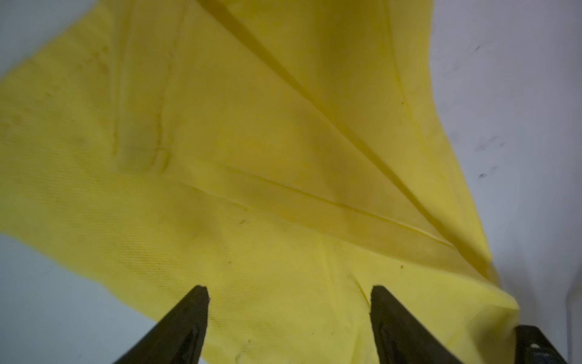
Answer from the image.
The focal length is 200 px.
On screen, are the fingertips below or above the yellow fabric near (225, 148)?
below
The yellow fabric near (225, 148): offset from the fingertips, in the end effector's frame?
left by 3.6 cm, up by 5.2 cm, forward by 4.7 cm
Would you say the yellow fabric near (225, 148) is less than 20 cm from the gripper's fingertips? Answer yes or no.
yes
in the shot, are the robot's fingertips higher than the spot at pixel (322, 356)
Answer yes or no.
yes
